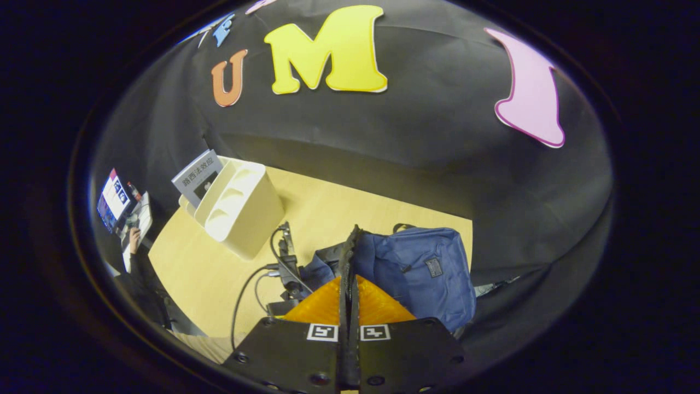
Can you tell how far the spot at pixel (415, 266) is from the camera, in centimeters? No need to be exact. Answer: 35 centimeters.
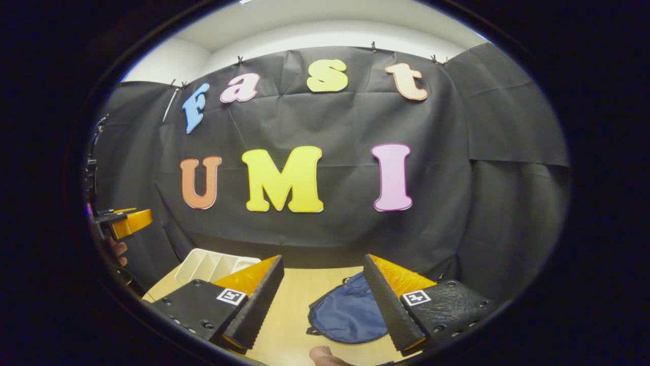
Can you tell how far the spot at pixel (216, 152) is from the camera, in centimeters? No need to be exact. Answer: 70 centimeters.
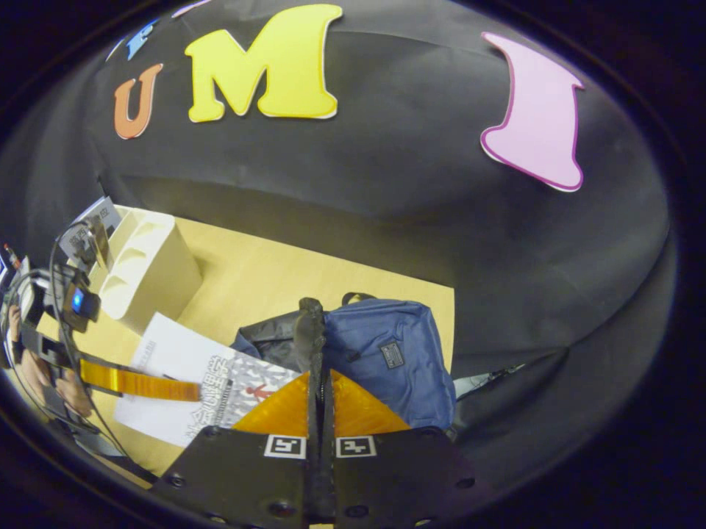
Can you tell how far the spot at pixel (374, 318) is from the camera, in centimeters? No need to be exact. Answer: 40 centimeters.
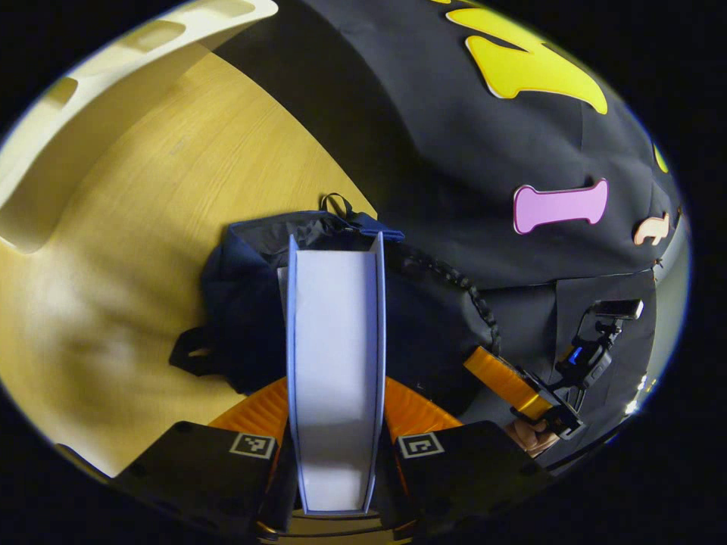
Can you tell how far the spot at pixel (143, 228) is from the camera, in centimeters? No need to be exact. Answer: 14 centimeters.
